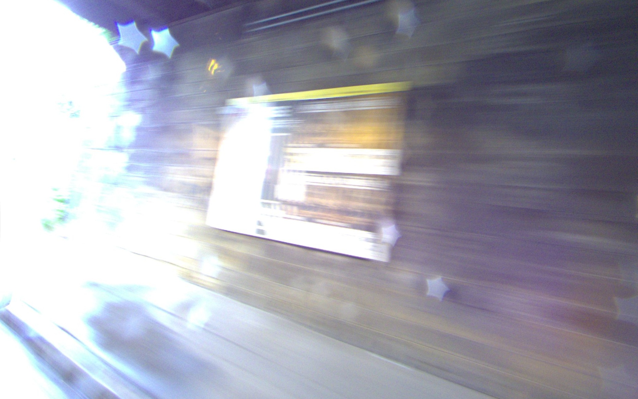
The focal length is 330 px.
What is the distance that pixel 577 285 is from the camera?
2467 mm

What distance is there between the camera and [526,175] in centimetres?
272

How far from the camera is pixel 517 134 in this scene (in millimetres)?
2771

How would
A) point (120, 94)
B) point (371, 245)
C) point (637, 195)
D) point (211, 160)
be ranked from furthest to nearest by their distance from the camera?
point (120, 94), point (211, 160), point (371, 245), point (637, 195)

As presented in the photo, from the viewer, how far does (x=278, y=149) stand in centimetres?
414

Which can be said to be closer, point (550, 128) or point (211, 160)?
point (550, 128)

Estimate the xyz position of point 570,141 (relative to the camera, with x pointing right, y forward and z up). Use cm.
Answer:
(198, 260, 51)

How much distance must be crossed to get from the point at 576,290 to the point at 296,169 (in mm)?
2862

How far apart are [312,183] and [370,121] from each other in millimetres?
931

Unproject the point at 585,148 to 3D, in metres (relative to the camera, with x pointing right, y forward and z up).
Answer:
(2.05, 2.54, 0.45)

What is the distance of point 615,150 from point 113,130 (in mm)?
7423

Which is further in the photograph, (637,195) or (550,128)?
(550,128)

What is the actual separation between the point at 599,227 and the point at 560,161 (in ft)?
1.81

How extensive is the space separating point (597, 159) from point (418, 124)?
1.44m

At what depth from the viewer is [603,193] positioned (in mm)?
2464

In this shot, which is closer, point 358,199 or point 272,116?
point 358,199

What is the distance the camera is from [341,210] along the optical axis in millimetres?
3556

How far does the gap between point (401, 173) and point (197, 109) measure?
11.3 feet

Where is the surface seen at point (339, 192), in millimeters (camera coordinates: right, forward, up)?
(204, 3575, 169)

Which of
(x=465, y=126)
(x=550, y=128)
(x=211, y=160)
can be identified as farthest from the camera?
(x=211, y=160)

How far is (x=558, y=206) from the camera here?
2.58 metres

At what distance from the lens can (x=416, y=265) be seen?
10.2 feet

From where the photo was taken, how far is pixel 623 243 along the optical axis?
2.37m
